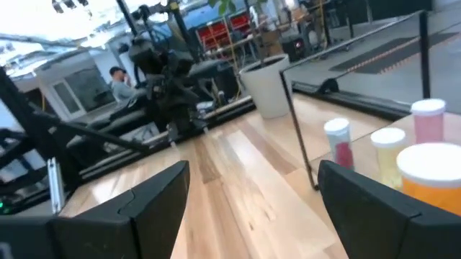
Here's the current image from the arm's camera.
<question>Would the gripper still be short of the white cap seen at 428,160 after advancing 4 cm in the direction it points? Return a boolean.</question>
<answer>True</answer>
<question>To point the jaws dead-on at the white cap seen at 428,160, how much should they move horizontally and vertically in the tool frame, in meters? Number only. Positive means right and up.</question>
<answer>[0.127, -0.022]</answer>
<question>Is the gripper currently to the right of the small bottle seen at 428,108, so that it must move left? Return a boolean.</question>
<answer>False</answer>
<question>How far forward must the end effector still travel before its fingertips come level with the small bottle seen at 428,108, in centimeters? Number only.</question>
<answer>12.6</answer>
